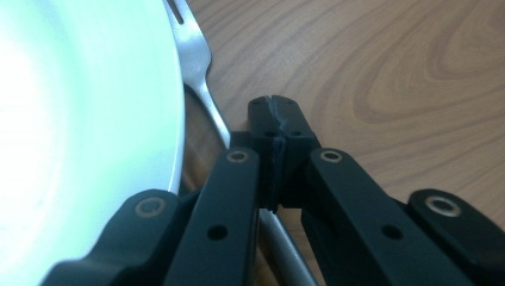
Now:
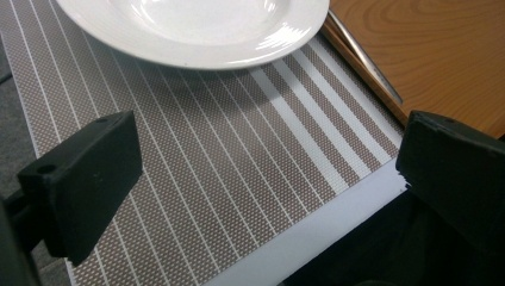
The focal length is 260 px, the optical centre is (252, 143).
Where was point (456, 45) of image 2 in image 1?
[501, 159]
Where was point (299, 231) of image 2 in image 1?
out of view
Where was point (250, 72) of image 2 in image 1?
out of view
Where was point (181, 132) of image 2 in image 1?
out of view
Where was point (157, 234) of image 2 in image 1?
out of view
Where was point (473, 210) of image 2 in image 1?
on the gripper
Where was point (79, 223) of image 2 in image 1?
on the gripper
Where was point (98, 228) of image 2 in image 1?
on the gripper
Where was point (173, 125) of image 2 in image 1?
out of view
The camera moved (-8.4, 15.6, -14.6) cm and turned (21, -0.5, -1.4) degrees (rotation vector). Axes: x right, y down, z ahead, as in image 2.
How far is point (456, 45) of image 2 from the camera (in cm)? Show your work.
In image 1: (501, 159)
Lens distortion: small
With the camera's turn undone = (501, 159) rotated by (-21, 0.5, 1.4) degrees = (530, 269)
Disparity in y = 269 - 45 = 224 px
Pixels from centre = 269 - 143 = 126 px
Depth = (focal length · move down - pixels from centre · move ahead) / disparity = (260 · 15.6 - 126 · (-14.6)) / 224 = (4056 - (-1839.6)) / 224 = 5895.6 / 224 = 26.3 cm
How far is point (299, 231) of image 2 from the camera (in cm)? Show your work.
In image 1: out of view, so can't triangulate
Depth ≈ 15.7 cm
